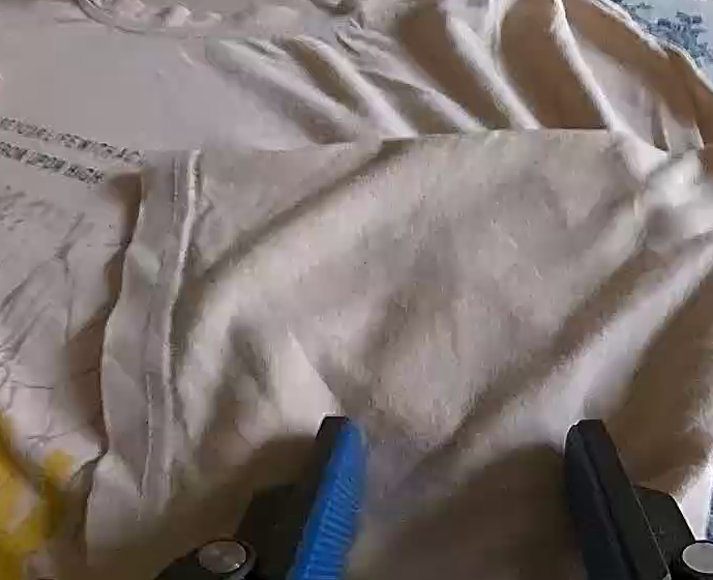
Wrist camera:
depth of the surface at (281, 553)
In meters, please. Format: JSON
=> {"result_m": 0.085}
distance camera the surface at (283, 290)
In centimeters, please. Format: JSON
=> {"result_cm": 16.1}
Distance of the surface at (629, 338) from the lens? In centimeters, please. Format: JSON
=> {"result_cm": 14.0}
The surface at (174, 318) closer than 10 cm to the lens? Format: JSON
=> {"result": false}
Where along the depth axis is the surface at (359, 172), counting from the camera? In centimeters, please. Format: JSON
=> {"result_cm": 18.0}
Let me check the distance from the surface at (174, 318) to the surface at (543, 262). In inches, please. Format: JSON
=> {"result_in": 3.8}
